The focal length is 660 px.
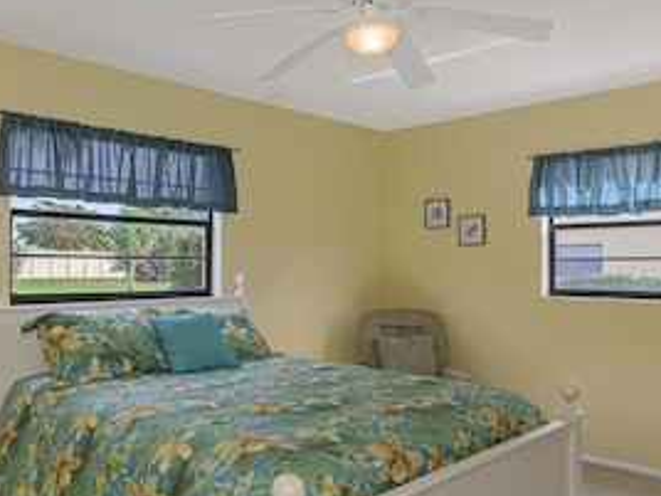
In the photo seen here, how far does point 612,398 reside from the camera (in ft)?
13.8

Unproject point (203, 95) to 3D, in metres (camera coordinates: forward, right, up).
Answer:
(4.12, -0.81, 0.96)

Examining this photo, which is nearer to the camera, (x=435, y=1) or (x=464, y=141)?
(x=435, y=1)

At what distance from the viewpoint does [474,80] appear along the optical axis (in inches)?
157

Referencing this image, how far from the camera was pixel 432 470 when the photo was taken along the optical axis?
2212mm

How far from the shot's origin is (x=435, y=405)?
257 cm

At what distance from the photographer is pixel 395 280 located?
17.7ft

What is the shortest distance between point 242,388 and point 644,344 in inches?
103

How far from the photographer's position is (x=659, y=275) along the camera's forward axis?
4199mm

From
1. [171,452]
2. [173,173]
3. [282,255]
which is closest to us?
[171,452]

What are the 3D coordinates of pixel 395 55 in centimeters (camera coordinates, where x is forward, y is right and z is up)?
(244, 23, 71)

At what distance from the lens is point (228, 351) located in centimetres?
344

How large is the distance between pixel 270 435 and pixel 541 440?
1.21 metres

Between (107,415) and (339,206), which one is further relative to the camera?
(339,206)

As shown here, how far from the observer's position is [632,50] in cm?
348

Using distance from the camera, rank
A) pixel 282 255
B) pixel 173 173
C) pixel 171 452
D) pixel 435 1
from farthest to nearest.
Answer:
pixel 282 255, pixel 173 173, pixel 435 1, pixel 171 452

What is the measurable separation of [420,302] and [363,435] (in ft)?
10.1

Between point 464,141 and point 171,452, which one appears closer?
point 171,452

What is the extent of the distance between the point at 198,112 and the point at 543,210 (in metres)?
2.35

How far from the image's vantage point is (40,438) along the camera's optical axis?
270 centimetres

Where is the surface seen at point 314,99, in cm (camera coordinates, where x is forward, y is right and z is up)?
(441, -12, 99)

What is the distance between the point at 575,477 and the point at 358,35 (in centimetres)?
207

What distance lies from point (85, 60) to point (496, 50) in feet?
7.17
